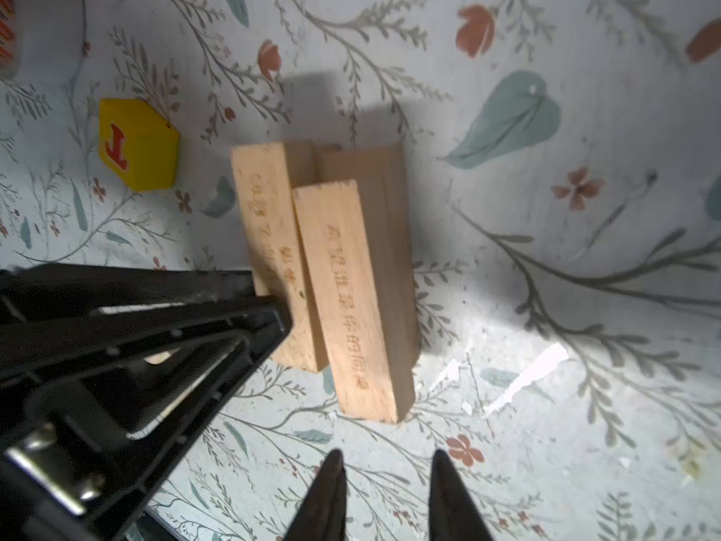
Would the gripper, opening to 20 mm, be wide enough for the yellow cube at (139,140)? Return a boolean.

false

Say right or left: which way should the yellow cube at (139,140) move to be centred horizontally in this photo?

right

